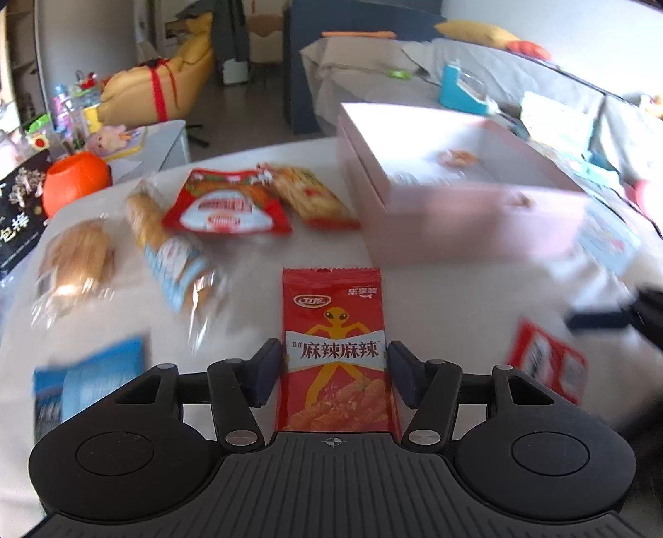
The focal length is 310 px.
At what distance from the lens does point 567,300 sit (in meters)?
0.196

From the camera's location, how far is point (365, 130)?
331mm

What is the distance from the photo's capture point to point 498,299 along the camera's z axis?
0.642 feet

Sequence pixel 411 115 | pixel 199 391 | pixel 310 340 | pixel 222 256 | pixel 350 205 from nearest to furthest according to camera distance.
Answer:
pixel 199 391 → pixel 310 340 → pixel 222 256 → pixel 350 205 → pixel 411 115

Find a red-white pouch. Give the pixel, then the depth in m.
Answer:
(226, 206), 0.222 m

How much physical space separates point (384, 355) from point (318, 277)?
0.201ft

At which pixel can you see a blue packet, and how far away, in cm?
(89, 380), 12.5 cm

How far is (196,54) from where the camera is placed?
1.274 meters

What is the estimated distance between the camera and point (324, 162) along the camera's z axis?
1.100ft

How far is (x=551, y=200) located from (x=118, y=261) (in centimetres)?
34.9

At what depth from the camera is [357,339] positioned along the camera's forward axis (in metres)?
0.155

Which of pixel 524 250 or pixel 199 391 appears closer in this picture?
pixel 199 391

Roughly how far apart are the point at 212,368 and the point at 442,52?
1812mm

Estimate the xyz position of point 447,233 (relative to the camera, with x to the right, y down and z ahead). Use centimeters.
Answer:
(7.8, -2.6, 19.8)

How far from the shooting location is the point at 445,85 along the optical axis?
81.7cm

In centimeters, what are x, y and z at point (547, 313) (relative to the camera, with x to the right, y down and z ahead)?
(15.7, 3.0, 18.6)

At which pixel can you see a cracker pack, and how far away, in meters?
(311, 198), 0.228 meters

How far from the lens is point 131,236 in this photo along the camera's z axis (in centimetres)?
23.3

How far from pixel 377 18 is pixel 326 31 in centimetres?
31.7
